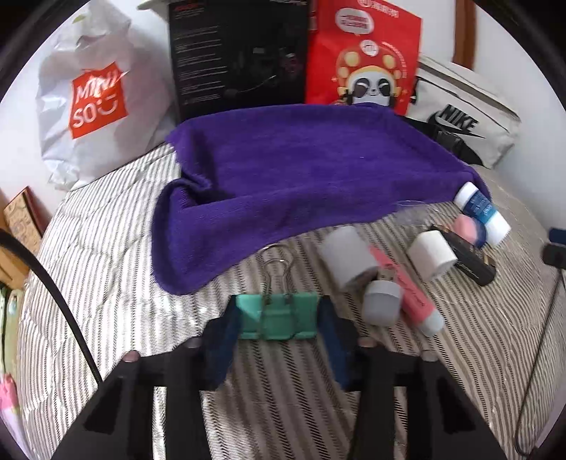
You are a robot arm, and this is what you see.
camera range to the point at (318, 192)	13.8 cm
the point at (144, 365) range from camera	6.3 cm
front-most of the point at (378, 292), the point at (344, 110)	the point at (378, 292)
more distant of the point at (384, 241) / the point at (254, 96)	the point at (254, 96)
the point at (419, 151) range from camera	25.5 cm
